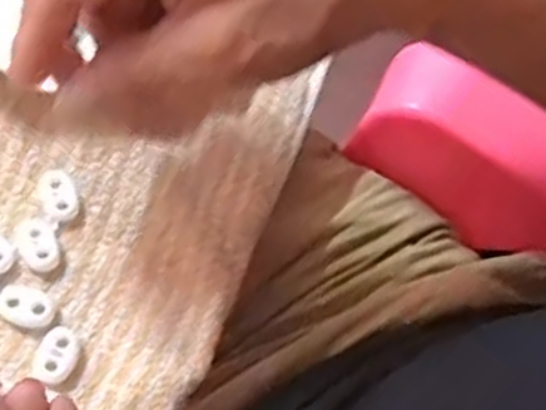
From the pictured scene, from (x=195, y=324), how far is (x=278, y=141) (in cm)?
9.6

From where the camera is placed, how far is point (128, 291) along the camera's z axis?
0.37 metres

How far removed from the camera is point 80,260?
0.37 meters

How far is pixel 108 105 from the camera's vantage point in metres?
0.31

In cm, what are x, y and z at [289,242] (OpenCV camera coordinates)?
(0.7, 1.8, 43.8)

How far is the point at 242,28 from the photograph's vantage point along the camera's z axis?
0.960 ft

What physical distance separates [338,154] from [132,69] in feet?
0.62

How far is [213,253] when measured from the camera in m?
0.38

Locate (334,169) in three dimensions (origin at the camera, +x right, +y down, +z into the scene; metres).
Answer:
(0.030, -0.017, 0.459)

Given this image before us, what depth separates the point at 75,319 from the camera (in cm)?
35.4

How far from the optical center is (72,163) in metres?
0.39

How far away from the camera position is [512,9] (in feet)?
1.17

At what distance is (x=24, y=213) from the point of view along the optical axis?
36.8 cm

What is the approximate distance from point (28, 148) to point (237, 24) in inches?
5.28

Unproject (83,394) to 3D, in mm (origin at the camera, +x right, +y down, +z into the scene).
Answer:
(-73, 72, 342)

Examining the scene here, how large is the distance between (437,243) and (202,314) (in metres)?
0.13

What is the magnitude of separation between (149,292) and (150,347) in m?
0.02
